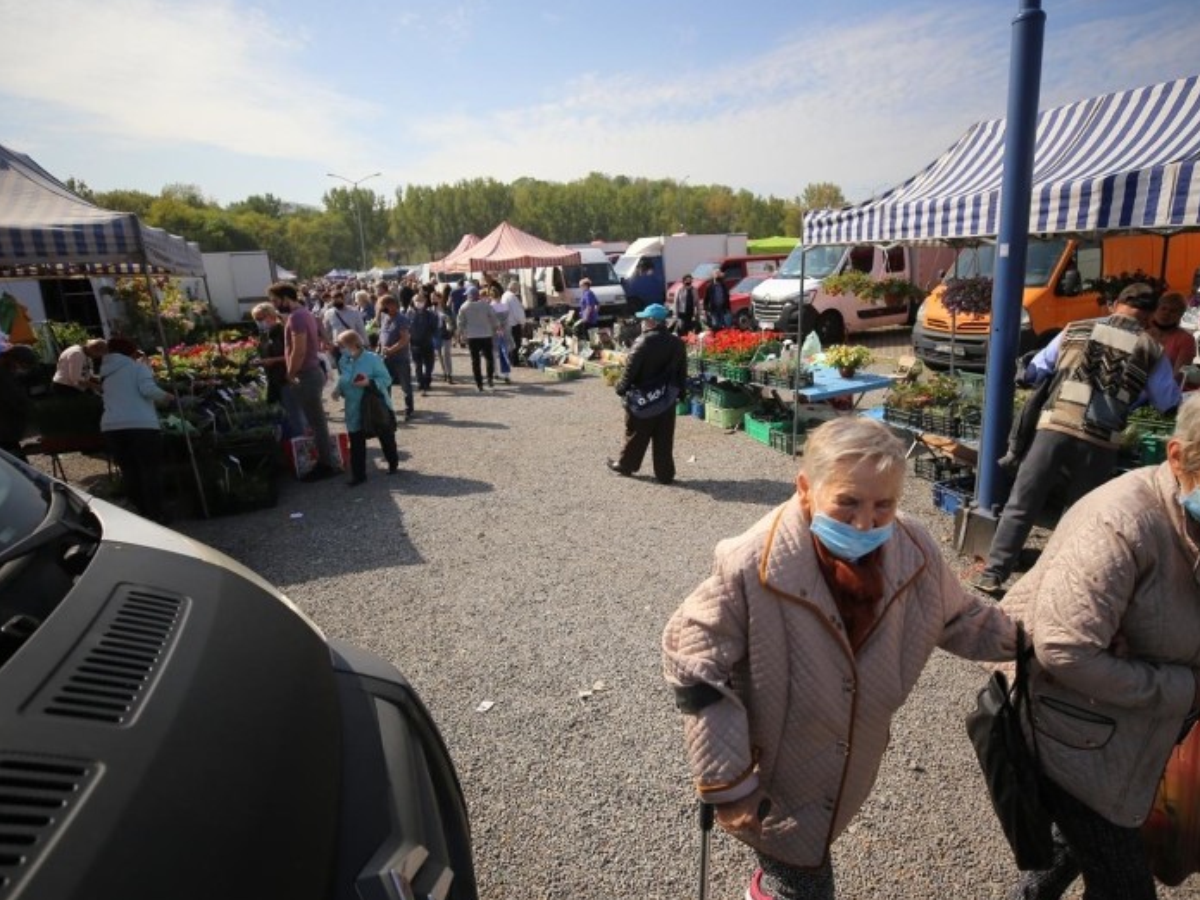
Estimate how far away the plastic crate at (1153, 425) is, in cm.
496.1
